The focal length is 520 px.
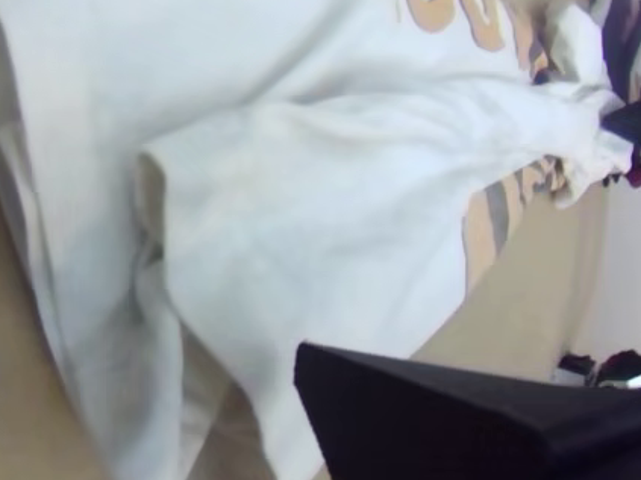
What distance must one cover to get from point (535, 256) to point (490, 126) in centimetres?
27.6

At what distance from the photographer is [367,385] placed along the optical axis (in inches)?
3.48

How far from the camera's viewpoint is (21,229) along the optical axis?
11.3 centimetres

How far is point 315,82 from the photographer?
0.169 metres

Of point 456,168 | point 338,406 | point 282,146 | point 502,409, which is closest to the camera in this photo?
point 502,409

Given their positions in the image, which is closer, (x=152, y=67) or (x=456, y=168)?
(x=152, y=67)

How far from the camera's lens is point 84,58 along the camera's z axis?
11.5 centimetres

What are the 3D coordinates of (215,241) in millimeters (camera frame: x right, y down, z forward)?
(-27, 0, 132)

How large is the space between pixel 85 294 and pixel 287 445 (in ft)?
0.234

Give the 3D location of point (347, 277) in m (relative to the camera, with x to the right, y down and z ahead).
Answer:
(0.009, 0.012, 0.163)

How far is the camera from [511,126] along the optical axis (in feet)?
0.889

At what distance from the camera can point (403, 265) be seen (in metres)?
0.188

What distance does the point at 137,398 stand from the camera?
12.6 cm

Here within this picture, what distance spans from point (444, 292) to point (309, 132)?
0.360ft

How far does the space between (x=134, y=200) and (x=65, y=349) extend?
4.2 cm

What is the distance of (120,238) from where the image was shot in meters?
0.125

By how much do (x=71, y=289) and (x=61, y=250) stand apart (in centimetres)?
1.0

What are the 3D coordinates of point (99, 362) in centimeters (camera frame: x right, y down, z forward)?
(-5.5, 3.2, 12.3)

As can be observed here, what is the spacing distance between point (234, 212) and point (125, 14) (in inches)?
2.36

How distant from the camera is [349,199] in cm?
16.6

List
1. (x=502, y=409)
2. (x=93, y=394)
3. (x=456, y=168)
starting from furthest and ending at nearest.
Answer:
(x=456, y=168) → (x=93, y=394) → (x=502, y=409)

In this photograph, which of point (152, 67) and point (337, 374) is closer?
point (337, 374)
